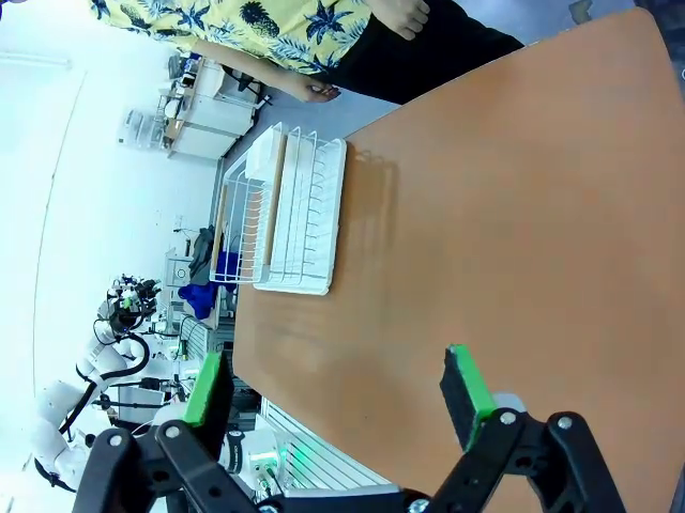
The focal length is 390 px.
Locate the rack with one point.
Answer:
(284, 208)

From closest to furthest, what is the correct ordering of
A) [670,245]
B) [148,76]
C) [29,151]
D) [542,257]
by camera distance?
[670,245] < [542,257] < [29,151] < [148,76]

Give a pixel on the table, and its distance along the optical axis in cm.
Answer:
(483, 235), 45.3 cm

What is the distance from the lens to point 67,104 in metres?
3.50

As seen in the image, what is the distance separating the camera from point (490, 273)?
0.44 metres

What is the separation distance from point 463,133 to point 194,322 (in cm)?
237.0

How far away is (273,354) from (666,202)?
85.8 cm

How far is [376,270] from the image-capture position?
624 millimetres

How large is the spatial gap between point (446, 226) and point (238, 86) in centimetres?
411.0

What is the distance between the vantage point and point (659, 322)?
0.26m

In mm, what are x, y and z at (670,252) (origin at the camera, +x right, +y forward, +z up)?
(290, 256, 10)

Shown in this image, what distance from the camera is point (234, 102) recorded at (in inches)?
154.10

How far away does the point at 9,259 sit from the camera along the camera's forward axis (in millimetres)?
3070

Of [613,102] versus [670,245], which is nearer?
[670,245]

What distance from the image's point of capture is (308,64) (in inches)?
29.45

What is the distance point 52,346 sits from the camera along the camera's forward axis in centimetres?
329.1

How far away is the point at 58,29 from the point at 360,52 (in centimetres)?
493.3

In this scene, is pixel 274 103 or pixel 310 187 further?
pixel 274 103

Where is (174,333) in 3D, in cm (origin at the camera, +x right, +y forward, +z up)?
(-127.6, 272.3, -53.1)
